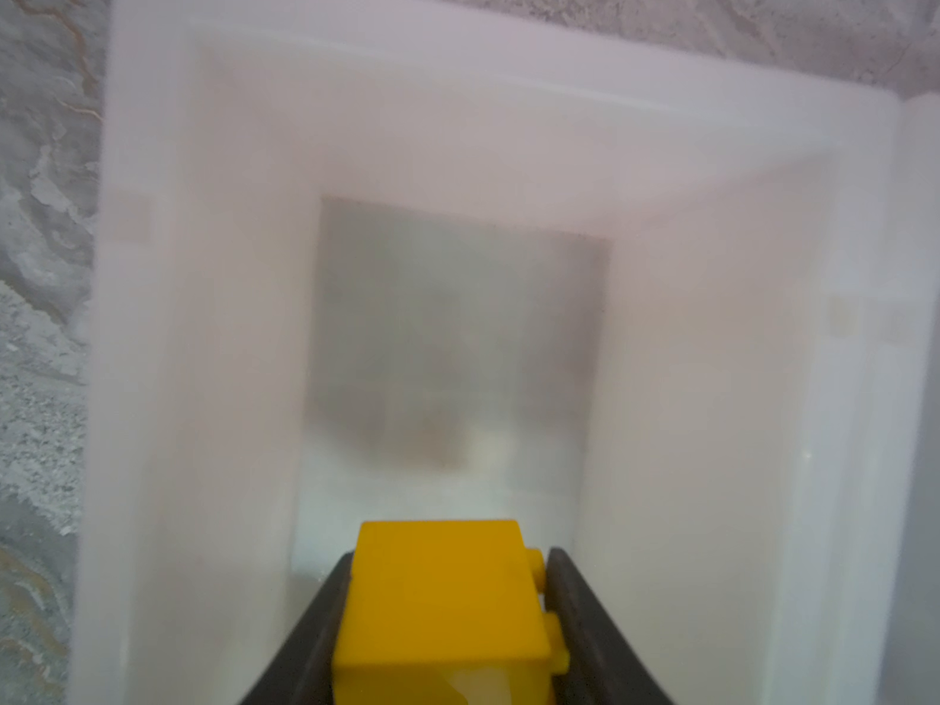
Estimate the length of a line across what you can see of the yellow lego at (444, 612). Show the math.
Actual size ≈ 3.8 cm
Edge pixels: (344, 612), (543, 612)
Apparent size = 543 - 344 = 199 px
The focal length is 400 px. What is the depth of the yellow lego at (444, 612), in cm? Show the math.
Depth = focal length * actual size / apparent size = 400 * 3.8 / 199 = 7.6 cm
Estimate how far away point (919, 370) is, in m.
0.066
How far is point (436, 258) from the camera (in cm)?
13.5
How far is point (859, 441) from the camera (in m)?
0.067
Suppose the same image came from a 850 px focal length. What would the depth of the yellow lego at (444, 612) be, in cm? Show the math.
Depth = focal length * actual size / apparent size = 850 * 3.8 / 199 = 16.2 cm
